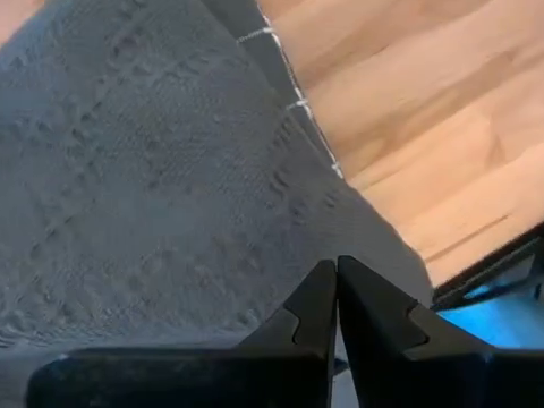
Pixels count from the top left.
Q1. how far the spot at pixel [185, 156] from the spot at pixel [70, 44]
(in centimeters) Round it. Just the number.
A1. 7

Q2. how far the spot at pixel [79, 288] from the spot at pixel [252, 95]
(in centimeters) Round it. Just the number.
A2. 12

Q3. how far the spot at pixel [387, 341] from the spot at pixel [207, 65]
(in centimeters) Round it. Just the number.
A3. 15

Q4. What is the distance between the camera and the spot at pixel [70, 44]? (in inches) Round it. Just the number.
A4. 6

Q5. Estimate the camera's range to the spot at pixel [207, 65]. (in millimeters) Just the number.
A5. 169

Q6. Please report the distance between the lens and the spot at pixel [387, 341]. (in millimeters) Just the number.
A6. 60

